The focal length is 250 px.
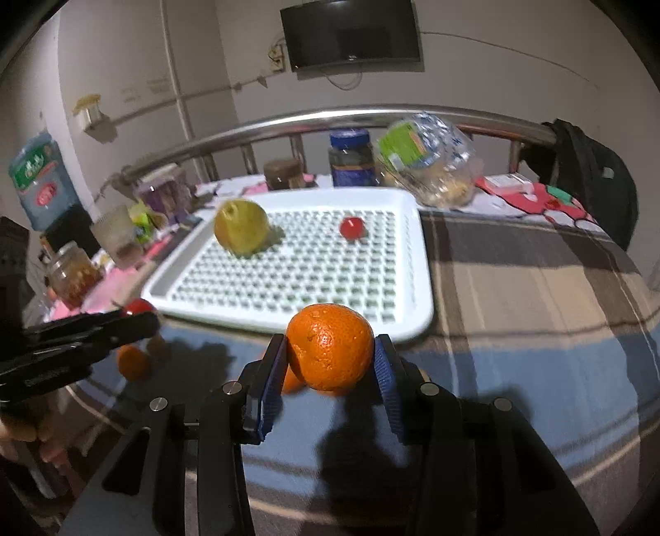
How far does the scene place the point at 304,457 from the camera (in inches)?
5.65

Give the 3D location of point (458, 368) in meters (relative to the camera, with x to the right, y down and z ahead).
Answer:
(0.106, 0.075, 0.176)

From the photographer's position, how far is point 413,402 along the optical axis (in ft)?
0.231

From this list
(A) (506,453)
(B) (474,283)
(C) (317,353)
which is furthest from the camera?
(B) (474,283)

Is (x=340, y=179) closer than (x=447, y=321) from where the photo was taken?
No

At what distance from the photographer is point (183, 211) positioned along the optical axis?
18.60 inches

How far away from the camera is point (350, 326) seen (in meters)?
0.110

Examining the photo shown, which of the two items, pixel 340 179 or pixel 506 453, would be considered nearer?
pixel 506 453

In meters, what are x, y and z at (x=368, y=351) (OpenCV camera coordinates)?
(0.019, 0.035, 0.111)

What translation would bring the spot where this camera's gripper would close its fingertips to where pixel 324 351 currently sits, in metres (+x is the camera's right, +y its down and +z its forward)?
(-0.003, -0.004, -0.023)

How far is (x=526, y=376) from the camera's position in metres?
0.152

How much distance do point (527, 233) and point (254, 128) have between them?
2.025 feet

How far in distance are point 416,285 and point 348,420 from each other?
4.77 inches

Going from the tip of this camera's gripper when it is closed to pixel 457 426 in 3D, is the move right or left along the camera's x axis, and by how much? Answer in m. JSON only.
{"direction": "right", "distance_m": 0.035}

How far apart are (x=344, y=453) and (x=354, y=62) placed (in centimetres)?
160.6

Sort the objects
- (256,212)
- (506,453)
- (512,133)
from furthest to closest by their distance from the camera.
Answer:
(512,133)
(256,212)
(506,453)

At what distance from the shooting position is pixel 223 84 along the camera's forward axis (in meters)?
1.232

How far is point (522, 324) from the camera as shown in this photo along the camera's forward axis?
0.619ft

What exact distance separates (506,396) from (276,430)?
180 millimetres

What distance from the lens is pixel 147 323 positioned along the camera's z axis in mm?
143

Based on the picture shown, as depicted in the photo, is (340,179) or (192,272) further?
(340,179)

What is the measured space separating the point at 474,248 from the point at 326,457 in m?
0.284

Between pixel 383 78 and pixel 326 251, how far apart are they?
1.433 m

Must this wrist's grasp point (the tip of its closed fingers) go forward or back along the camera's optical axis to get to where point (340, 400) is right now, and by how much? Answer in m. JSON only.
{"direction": "forward", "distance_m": 0.046}

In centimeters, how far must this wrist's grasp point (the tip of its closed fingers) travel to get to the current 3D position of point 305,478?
10.3

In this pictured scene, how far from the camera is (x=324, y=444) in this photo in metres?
0.150

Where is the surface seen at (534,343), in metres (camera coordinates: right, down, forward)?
(0.191, 0.063, 0.170)
